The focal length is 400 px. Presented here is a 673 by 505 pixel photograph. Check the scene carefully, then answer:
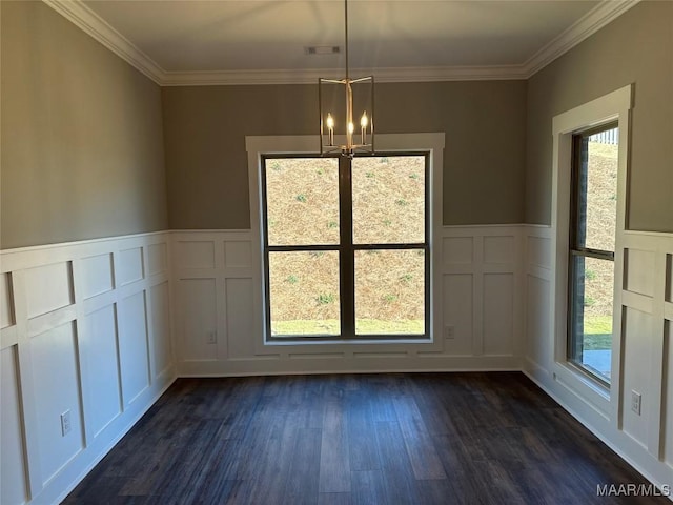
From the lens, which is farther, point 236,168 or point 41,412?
point 236,168

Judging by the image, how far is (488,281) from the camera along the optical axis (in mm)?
3752

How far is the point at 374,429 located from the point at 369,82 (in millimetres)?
2778

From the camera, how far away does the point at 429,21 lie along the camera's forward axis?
265cm

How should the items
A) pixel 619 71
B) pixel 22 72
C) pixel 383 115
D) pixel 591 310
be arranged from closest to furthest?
1. pixel 22 72
2. pixel 619 71
3. pixel 591 310
4. pixel 383 115

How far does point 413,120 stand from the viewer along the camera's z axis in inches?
142

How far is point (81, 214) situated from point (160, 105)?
1.58 m

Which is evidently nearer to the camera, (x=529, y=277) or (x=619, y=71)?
(x=619, y=71)

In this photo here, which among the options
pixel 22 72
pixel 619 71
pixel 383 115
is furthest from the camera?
pixel 383 115

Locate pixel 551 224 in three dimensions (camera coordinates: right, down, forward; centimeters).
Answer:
(171, -22, 321)

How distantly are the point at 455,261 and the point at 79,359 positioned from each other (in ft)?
9.83

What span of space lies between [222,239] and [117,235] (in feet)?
3.33

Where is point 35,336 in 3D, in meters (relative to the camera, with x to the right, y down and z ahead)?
(-1.47, 0.41, 1.97)

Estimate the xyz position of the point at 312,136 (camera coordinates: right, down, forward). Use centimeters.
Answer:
(-21, -104, 361)

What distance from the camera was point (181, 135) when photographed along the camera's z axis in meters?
3.60

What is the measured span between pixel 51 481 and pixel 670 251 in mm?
3374

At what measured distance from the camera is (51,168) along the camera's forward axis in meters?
2.13

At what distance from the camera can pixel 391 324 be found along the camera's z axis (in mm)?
3896

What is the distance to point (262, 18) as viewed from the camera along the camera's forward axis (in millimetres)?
2561

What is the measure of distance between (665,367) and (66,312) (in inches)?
127

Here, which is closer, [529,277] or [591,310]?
[591,310]

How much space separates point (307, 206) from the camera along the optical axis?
150 inches

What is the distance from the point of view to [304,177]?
3.78 m
